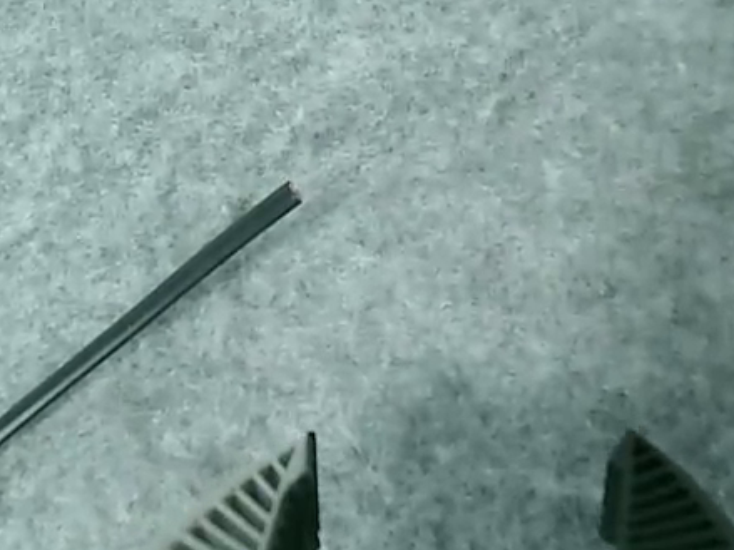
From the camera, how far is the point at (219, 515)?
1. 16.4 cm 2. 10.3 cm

2

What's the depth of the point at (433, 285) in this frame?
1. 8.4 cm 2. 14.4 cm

2

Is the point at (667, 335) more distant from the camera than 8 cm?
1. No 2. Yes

2

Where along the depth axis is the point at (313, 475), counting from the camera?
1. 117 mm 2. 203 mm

1

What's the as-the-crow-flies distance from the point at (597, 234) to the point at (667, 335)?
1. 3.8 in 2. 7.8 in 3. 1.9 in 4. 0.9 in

4

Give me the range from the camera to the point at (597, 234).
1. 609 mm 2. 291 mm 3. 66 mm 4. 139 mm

4

